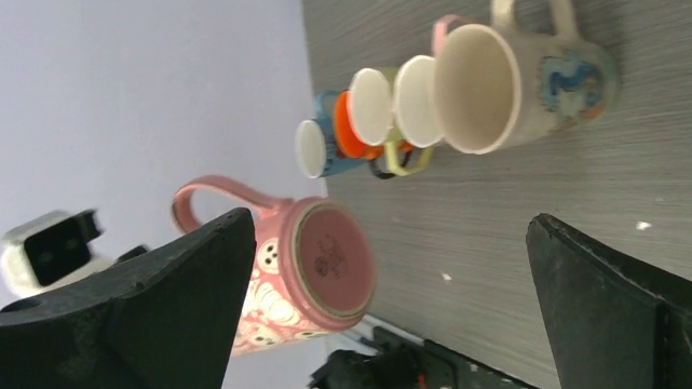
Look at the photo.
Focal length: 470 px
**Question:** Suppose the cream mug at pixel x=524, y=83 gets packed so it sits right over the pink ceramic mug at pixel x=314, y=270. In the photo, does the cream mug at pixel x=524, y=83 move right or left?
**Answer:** Left

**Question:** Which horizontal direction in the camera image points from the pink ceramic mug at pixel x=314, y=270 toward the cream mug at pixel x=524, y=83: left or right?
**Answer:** Right

